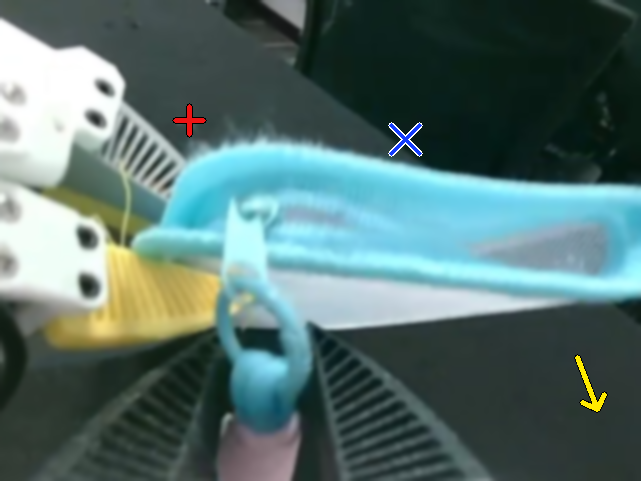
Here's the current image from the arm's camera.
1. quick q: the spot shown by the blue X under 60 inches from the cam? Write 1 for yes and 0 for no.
1
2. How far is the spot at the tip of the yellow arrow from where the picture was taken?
13.3 inches from the camera.
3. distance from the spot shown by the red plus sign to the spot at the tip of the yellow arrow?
Around 13.7 inches.
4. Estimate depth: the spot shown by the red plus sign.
Somewhere near 16.9 inches.
